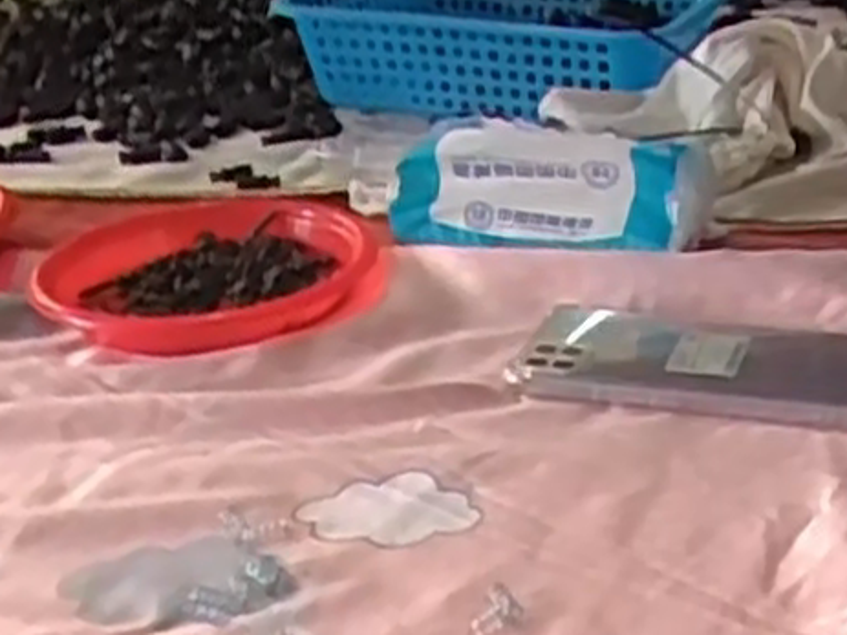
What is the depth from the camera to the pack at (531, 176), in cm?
69.8
